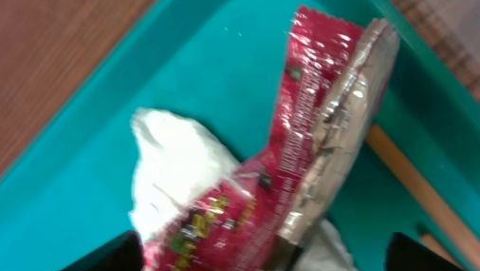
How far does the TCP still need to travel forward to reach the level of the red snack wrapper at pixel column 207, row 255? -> about 1.0 centimeters
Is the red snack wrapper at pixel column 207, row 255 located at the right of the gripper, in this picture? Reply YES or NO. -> NO
